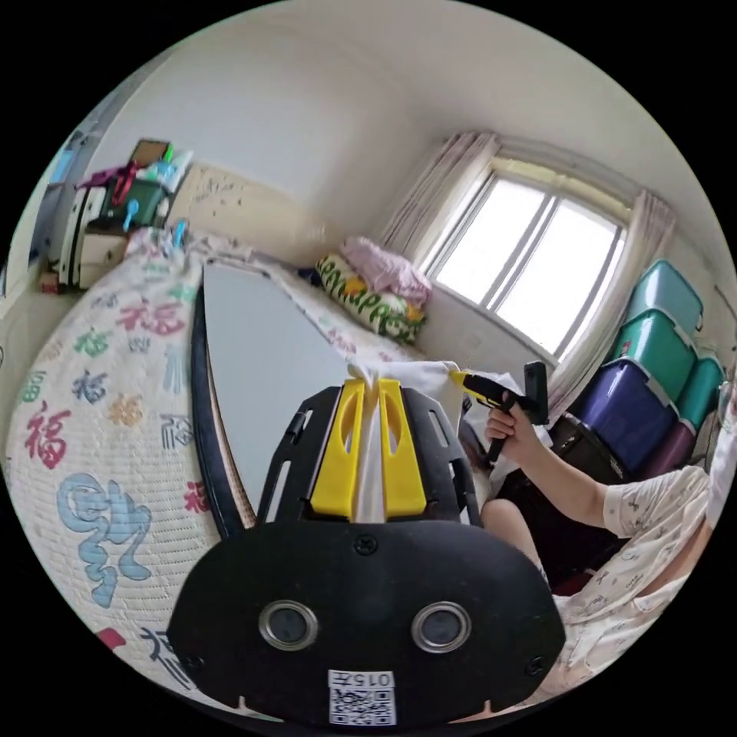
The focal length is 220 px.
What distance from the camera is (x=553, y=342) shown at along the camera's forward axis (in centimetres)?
191.4

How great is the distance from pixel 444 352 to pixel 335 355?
165.6 centimetres

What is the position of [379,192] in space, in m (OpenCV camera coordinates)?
(0.143, -2.888, 2.663)

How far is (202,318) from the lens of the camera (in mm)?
735

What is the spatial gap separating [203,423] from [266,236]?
277.6cm

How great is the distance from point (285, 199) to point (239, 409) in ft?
9.553

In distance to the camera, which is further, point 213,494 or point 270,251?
point 270,251

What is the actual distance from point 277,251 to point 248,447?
2.862m

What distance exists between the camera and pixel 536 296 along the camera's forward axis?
2007 mm

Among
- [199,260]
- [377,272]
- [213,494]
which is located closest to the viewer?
[213,494]

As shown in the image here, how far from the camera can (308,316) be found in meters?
1.414

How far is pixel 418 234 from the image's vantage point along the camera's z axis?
2504 millimetres

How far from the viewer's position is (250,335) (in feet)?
2.714

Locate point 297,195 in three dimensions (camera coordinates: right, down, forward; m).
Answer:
(-0.954, -2.356, 2.127)

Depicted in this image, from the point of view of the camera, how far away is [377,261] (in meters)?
2.044

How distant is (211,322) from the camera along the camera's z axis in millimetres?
735

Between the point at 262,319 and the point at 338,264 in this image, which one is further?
the point at 338,264

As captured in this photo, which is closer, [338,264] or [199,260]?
[199,260]

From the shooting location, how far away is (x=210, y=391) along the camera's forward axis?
0.507 metres

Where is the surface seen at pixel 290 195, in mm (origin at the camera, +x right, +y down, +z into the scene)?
(-1031, -2326, 2080)

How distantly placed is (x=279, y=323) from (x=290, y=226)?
2.206 metres

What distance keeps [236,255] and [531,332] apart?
333.8 centimetres

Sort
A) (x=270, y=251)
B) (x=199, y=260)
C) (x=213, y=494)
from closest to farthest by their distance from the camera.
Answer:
1. (x=213, y=494)
2. (x=199, y=260)
3. (x=270, y=251)
